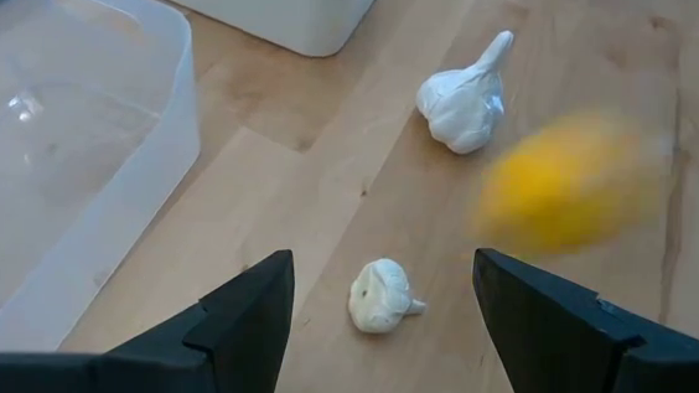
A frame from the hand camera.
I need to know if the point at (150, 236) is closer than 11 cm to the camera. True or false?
false
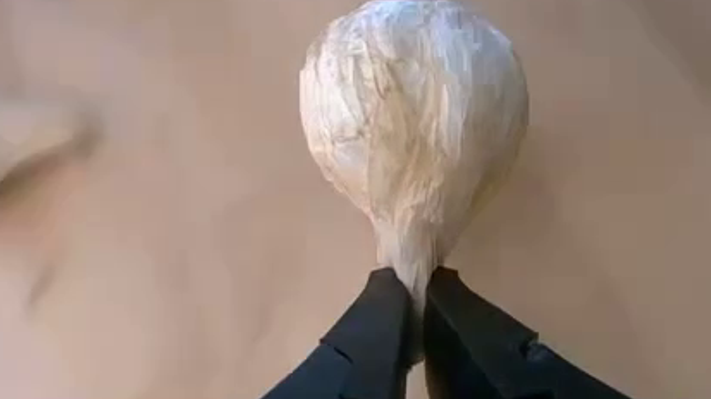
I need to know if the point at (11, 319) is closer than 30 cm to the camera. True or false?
true
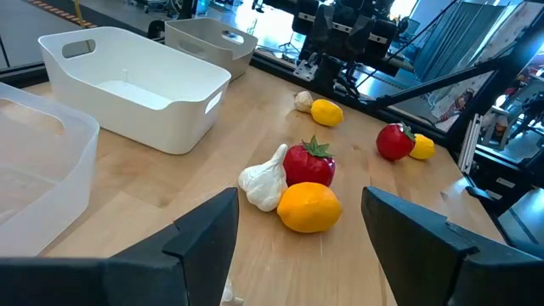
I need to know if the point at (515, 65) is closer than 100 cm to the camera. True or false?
true
